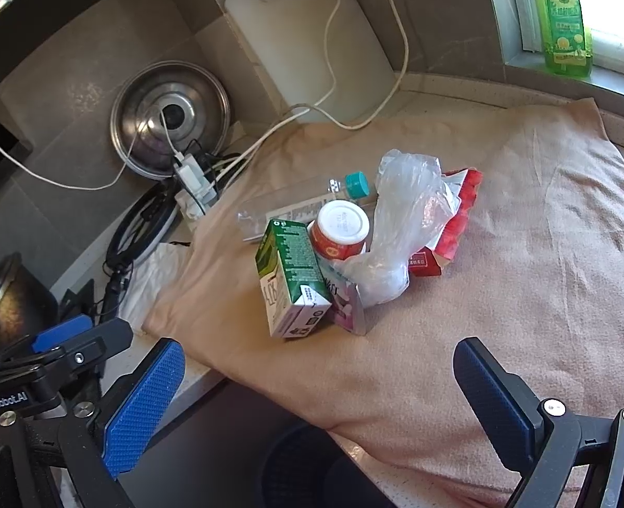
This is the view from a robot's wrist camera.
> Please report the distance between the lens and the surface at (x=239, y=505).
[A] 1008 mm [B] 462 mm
[B]
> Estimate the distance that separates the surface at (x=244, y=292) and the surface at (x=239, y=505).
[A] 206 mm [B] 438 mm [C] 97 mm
[B]
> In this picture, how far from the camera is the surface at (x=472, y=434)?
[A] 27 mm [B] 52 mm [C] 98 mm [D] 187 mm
[D]
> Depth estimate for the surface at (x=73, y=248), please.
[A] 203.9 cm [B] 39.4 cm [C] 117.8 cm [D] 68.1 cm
[D]
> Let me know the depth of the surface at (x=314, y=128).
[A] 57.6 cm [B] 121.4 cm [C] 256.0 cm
[A]
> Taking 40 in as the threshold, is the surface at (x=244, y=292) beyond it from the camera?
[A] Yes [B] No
[B]
